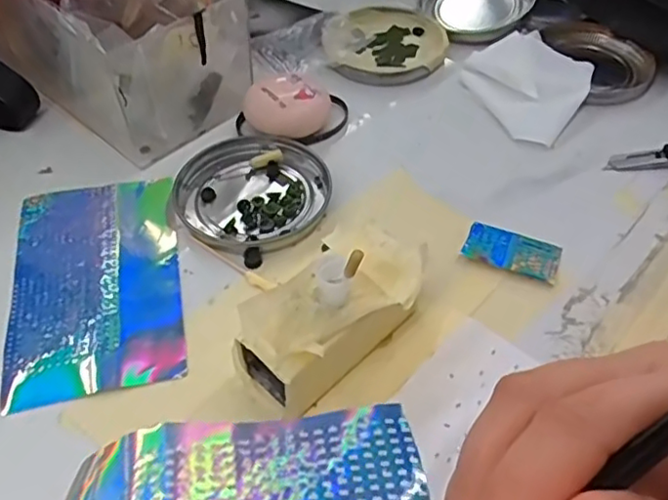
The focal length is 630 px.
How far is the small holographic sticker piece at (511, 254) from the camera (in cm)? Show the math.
Opposite edges: (466, 237), (558, 266)
Real size ≈ 4.6 cm
Apparent size = √((558 - 466)² + (266 - 237)²) = 96 px
Distance from the camera = focal length × real size / apparent size = 630 × 4.6 / 96 = 30.2 cm
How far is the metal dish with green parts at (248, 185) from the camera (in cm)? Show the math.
Opposite edges: (170, 195), (330, 194)
Real size ≈ 8.3 cm
Apparent size = √((330 - 170)² + (195 - 194)²) = 160 px
Distance from the camera = focal length × real size / apparent size = 630 × 8.3 / 160 = 32.7 cm
